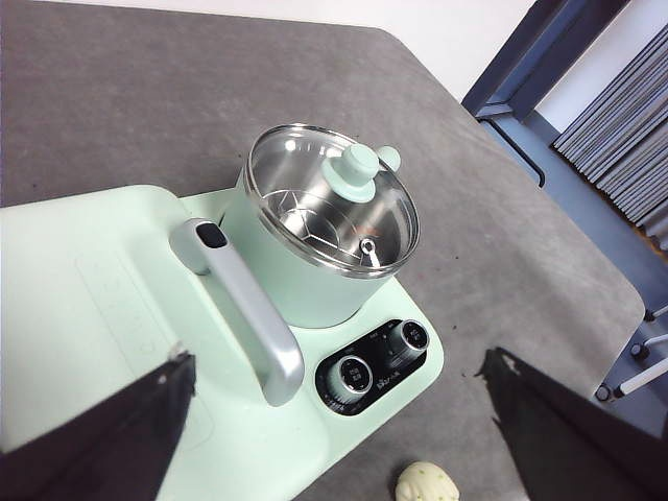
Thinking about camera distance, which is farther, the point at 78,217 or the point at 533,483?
the point at 78,217

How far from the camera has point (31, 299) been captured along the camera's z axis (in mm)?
284

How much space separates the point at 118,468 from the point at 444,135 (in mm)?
876

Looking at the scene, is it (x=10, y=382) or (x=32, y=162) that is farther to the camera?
(x=32, y=162)

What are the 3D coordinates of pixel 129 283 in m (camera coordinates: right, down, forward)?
(-0.142, 0.022, 0.319)

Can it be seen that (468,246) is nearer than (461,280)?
No

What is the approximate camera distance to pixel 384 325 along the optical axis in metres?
0.45

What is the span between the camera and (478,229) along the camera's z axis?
2.446ft

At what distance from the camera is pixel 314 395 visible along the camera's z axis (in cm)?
36.9

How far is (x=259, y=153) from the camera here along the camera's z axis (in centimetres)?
38.1

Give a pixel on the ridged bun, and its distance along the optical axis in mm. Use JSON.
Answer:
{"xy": [426, 483], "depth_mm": 403}

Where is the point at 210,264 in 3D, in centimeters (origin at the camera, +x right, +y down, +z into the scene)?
(-8.8, 0.9, 31.7)

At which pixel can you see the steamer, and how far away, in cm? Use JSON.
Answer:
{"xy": [303, 292], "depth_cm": 36.5}

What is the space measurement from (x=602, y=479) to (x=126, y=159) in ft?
1.69

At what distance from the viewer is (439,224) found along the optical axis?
70.0 centimetres

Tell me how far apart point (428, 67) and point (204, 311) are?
1.23 meters

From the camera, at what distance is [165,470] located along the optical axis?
107 millimetres

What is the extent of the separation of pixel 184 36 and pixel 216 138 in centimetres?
21.3

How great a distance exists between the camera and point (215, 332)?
32.5 cm
